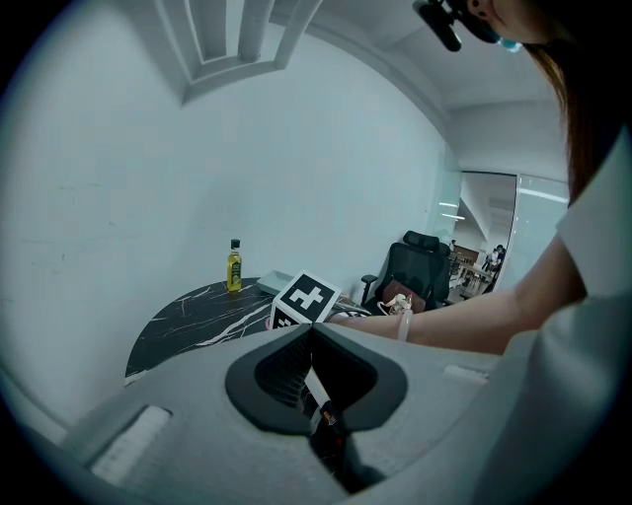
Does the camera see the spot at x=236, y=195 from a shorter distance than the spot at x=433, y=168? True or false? true
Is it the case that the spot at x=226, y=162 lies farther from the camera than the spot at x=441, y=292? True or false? false
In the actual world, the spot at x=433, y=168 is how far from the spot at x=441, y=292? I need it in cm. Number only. 150.8
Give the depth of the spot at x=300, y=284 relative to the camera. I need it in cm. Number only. 19.5
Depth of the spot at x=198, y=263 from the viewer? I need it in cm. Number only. 78.0
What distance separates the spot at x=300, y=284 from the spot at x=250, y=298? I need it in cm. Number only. 43.7
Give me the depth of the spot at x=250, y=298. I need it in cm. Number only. 54.0
